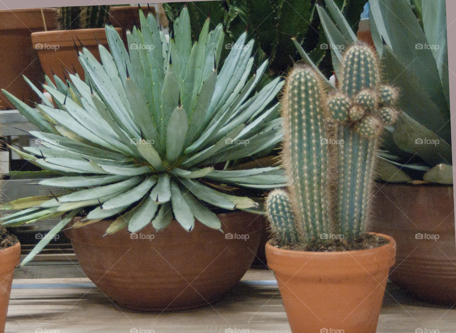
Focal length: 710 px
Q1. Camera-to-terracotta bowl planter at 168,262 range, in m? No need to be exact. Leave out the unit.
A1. 1.07

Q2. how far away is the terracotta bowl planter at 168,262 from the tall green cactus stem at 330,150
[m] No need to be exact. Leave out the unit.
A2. 0.30

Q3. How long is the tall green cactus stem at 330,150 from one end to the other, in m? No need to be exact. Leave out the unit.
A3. 0.28

